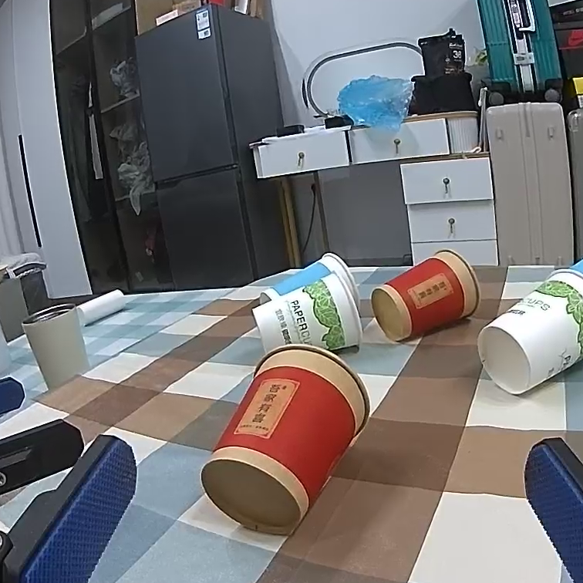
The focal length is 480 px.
Q1. Please work out how wide the cup at (289,436) is. Answer in cm. No need to be exact. Tell me briefly.
A1. I'd estimate 6 centimeters.

Q2. What's the distance from my viewpoint to the cup at (289,436) in cm? No need to be exact. Tell me briefly.
A2. Roughly 21 centimeters.

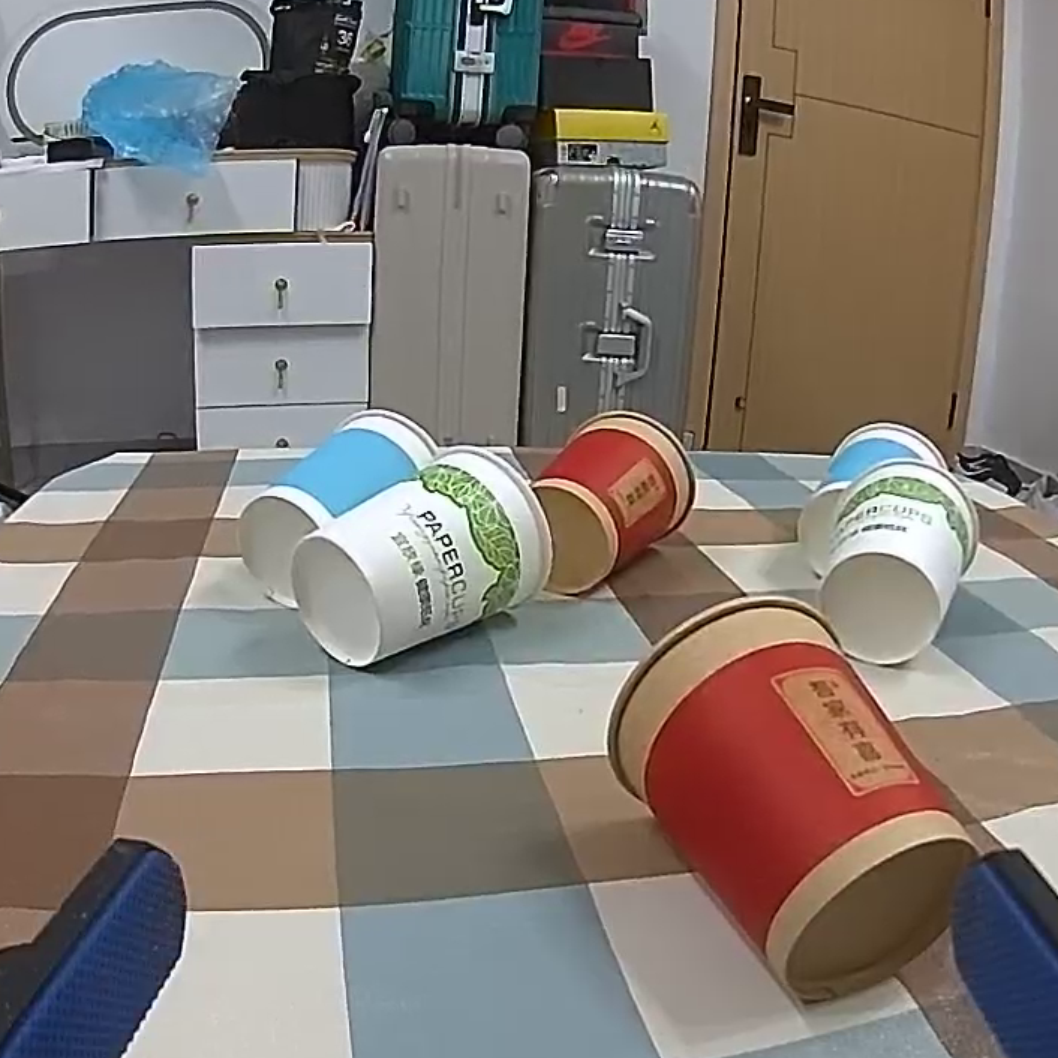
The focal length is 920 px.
Q3. Please work out how wide the red cup at (784,789) is. Answer in cm. No need to be exact. Tell me briefly.
A3. I'd estimate 6 centimeters.

Q4. What's the distance from my viewpoint to the red cup at (784,789) in cm? No need to be exact. Tell me briefly.
A4. Roughly 20 centimeters.

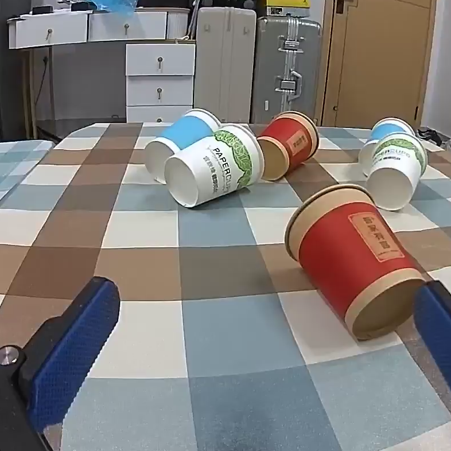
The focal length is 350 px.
Q5. What's the distance from my viewpoint to the checked tablecloth at (217,335) in cm? No need to be exact. Tell me briefly.
A5. Roughly 20 centimeters.

